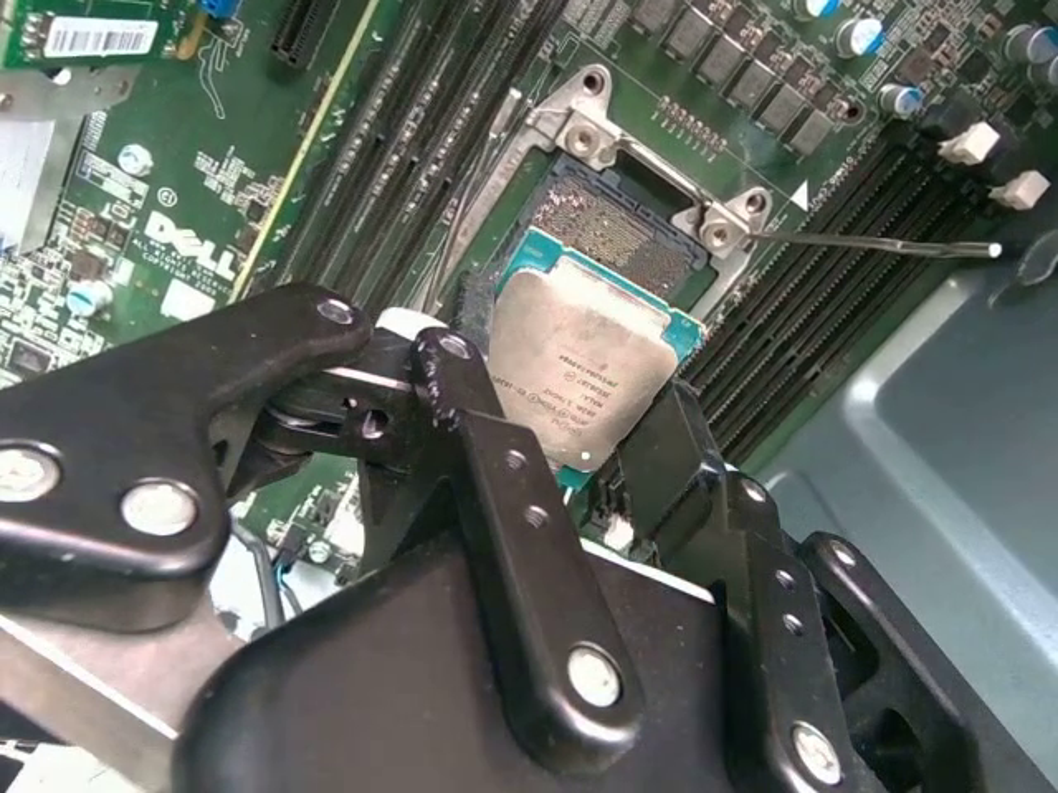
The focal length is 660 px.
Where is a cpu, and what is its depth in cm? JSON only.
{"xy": [581, 365], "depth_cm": 14.4}
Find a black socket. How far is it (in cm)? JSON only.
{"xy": [620, 222], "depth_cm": 18.4}
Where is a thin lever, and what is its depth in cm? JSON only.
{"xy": [876, 243], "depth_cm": 18.7}
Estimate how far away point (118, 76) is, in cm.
14.3
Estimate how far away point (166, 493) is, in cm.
6.0
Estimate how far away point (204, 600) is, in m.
0.063
